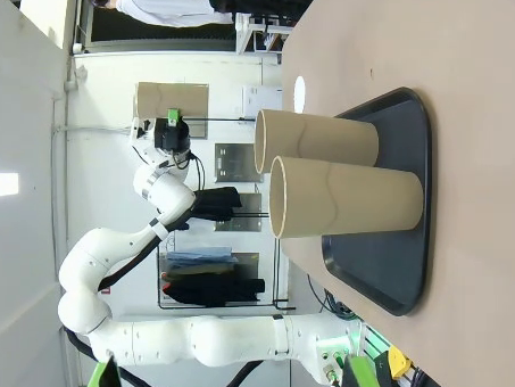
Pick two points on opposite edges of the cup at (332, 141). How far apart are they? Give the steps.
Real size ≈ 16.7 cm
Edge pixels: (255, 141), (378, 141)
Apparent size = 378 − 255 = 123 px
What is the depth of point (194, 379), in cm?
437.6
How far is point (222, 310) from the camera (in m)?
4.365
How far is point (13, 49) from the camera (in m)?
2.769
